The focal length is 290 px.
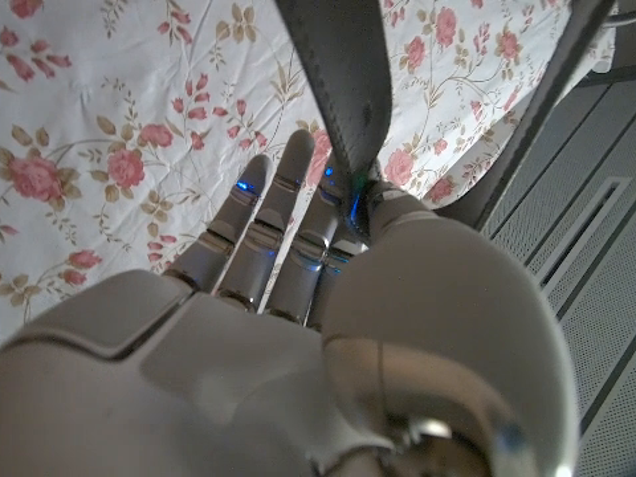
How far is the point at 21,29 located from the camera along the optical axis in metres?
0.327

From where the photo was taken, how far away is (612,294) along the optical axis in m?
1.167

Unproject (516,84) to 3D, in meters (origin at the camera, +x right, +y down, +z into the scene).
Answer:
(0.491, -0.355, 0.797)

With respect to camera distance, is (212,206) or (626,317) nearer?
(212,206)

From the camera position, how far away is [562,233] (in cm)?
140.8

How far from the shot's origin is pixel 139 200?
0.434 m

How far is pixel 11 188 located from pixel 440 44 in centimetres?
78.2

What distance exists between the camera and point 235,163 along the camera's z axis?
0.496m

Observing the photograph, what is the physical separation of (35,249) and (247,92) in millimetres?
380

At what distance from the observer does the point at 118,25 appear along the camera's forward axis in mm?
373

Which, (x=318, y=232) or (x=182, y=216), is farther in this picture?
(x=182, y=216)

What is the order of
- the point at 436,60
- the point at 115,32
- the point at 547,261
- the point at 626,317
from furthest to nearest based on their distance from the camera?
the point at 547,261, the point at 626,317, the point at 436,60, the point at 115,32

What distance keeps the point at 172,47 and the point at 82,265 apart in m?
0.326

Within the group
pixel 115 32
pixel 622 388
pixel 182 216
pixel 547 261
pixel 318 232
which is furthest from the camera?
pixel 547 261

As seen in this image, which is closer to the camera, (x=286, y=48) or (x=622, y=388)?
(x=286, y=48)

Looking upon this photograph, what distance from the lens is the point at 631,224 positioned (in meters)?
1.294

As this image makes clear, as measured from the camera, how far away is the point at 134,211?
43.4 centimetres

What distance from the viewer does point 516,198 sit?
1.657 meters

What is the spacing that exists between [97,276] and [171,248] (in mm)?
114

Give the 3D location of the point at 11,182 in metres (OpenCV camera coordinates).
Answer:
(-0.401, -0.068, 0.352)

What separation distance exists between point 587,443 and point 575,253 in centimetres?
68.5

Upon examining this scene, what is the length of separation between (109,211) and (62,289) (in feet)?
0.428

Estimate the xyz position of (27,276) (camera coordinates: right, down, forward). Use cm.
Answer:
(-41.6, 5.0, 38.3)
